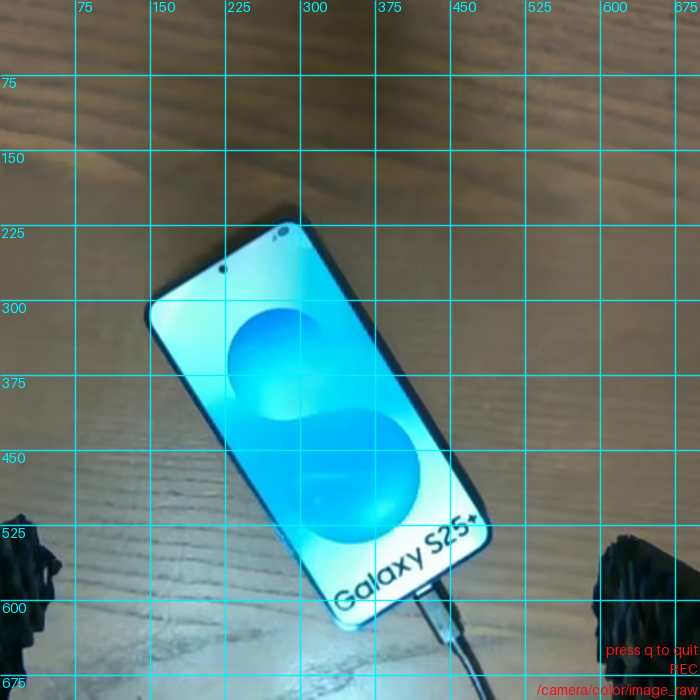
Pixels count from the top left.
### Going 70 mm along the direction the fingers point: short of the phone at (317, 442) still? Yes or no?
yes

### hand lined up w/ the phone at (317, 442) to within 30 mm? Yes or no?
no

